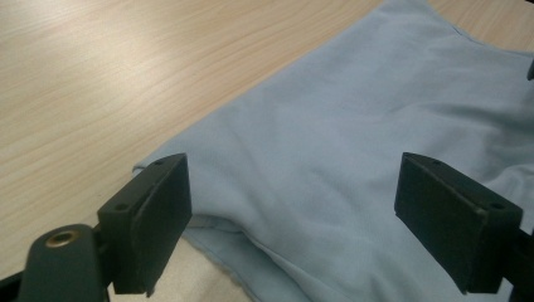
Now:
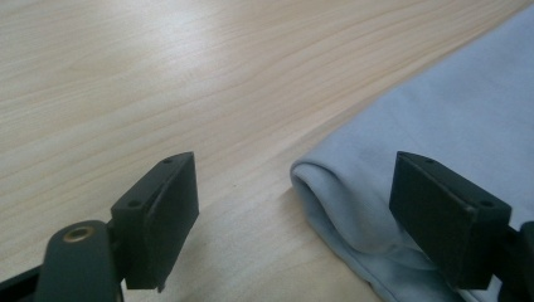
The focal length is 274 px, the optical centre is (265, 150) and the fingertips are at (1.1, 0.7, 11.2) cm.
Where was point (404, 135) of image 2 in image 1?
[229, 133]
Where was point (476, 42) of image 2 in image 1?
[317, 48]
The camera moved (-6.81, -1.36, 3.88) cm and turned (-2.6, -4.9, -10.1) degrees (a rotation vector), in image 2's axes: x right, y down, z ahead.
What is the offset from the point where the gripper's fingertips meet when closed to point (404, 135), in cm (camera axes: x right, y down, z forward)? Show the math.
Same point in image 1: (229, 133)
Lens distortion: small
Corrected for the turn = (229, 133) rotated by (2.6, 4.9, 10.1) degrees = (257, 117)
Parallax in x = 257 - 404 = -147 px
Pixels from centre = 257 - 265 = -8 px
Depth = (focal length * move right - pixels from centre * move ahead) / parallax = (274 * (-6.81) - (-8) * 3.88) / (-147) = (-1865.94 - (-31.04)) / (-147) = -1834.9 / (-147) = 12.5 cm
Right of the camera = (x - centre x) * depth / focal length = (404 - 265) * 12.5 / 274 = 6.3 cm
Down from the camera = (y - centre y) * depth / focal length = (135 - 150) * 12.5 / 274 = -0.7 cm
From the fingertips = (right, down, depth) - fingertips = (6.3, -0.7, 12.5) - (1.1, 0.7, 11.2) = (5.2, -1.4, 1.3) cm
Between the fingers? no
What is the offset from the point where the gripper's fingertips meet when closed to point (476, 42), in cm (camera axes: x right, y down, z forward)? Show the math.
Same point in image 1: (317, 48)
Lens distortion: small
Corrected for the turn = (317, 48) rotated by (2.6, 4.9, 10.1) degrees = (362, 44)
Parallax in x = 362 - 476 = -114 px
Pixels from centre = 362 - 265 = 97 px
Depth = (focal length * move right - pixels from centre * move ahead) / parallax = (274 * (-6.81) - 97 * 3.88) / (-114) = (-1865.94 - 376.36) / (-114) = -2242.3 / (-114) = 19.7 cm
Right of the camera: about 15.4 cm
Down from the camera: about -7.9 cm
From the fingertips = (right, down, depth) - fingertips = (15.4, -7.9, 19.7) - (1.1, 0.7, 11.2) = (14.3, -8.6, 8.5) cm
Between the fingers? no
